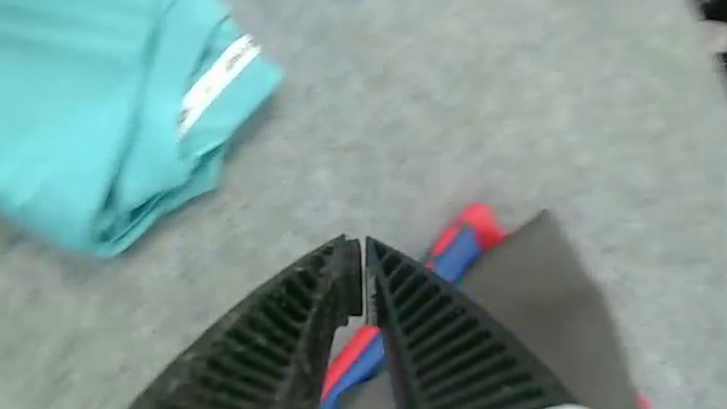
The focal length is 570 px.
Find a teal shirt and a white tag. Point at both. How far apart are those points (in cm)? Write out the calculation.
Teal shirt: pixel (113, 28), depth ~ 24.2 cm
White tag: pixel (244, 49), depth ~ 25.8 cm
Offset in the image plane ~ 5.1 cm
Depth offset = 25.8 - 24.2 = 1.6 cm
Total distance = sqrt(offset in the image plane**2 + depth offset**2) = sqrt(5.1**2 + 1.6**2) = 5.3 cm
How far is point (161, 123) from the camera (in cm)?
24.6
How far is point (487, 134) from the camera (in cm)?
32.3
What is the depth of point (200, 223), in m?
0.263
